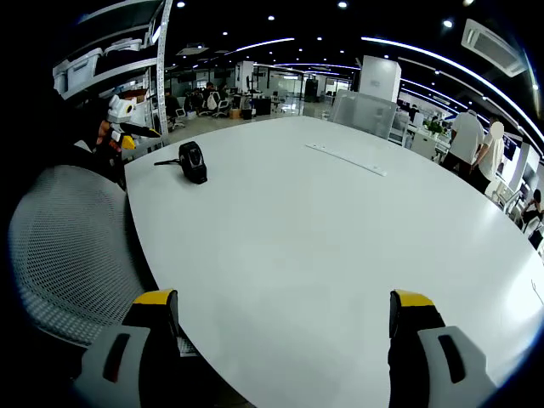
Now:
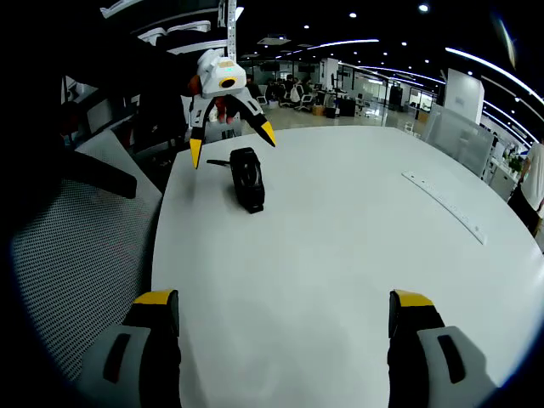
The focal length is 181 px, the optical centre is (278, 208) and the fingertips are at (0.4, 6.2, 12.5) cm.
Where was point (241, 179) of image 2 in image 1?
[191, 161]
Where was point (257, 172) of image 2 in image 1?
[200, 155]
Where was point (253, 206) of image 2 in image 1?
[201, 179]
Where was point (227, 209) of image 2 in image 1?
[182, 186]
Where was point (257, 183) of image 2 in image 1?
[200, 163]
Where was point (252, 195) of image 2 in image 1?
[199, 173]
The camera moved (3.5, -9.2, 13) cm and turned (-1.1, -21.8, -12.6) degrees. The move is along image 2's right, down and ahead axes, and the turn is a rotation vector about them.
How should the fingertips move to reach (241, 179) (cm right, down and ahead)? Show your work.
In image 1: (191, 161)
Lens distortion: too large to triangulate
Estimated depth ≈ 28.9 cm
Right of the camera ≈ -6.0 cm
Down from the camera ≈ -4.8 cm
Offset = (right, down, depth) - fingertips = (-6.0, -4.8, 28.9) - (0.4, 6.2, 12.5) = (-6.4, -11.0, 16.4) cm
Between the fingers? no
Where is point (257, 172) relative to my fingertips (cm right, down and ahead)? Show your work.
In image 1: (200, 155)
Lens distortion: too large to triangulate
Estimated depth ≈ 28.2 cm
Right of the camera ≈ -3.3 cm
Down from the camera ≈ -5.8 cm
Offset = (right, down, depth) - fingertips = (-3.3, -5.8, 28.2) - (0.4, 6.2, 12.5) = (-3.7, -12.0, 15.7) cm
Between the fingers? no
